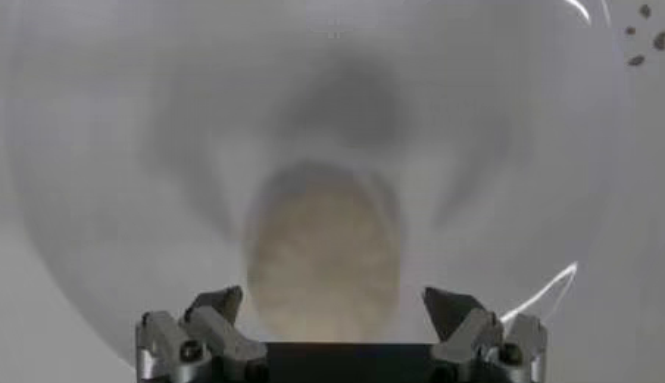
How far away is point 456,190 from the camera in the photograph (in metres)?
0.28

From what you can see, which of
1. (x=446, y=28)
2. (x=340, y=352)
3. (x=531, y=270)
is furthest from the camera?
(x=531, y=270)

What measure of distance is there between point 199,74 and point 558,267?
236 mm

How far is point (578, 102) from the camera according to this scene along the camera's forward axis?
27.8cm

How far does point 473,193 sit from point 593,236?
0.264 ft

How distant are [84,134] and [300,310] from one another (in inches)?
5.84

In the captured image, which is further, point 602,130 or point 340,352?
point 602,130

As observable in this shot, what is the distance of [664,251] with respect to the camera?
0.30 metres

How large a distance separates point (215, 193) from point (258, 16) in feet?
0.32

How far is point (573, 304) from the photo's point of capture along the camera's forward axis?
11.76 inches

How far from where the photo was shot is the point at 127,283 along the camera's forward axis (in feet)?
0.83

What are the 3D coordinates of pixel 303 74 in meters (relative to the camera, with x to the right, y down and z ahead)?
(-0.016, -0.064, 0.261)

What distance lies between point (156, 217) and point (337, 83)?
12.2 cm

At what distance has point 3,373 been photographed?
25.5cm

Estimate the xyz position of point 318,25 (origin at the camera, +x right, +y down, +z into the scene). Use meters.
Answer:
(-0.008, -0.089, 0.259)

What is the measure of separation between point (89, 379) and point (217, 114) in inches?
6.42

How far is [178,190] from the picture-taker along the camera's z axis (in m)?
0.26

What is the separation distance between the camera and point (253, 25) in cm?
25.4

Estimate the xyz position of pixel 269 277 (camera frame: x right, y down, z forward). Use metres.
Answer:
(-0.035, 0.048, 0.268)

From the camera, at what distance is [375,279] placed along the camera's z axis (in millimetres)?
277

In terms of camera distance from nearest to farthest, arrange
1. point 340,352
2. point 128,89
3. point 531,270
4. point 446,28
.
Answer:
point 340,352 < point 128,89 < point 446,28 < point 531,270

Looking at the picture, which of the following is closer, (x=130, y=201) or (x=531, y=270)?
(x=130, y=201)
